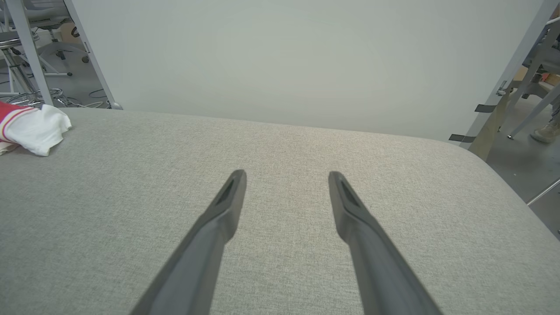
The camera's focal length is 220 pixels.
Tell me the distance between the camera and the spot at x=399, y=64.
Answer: about 50.8 cm
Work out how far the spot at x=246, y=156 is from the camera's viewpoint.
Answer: about 34.5 cm
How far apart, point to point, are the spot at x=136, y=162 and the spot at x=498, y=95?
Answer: about 78.4 cm
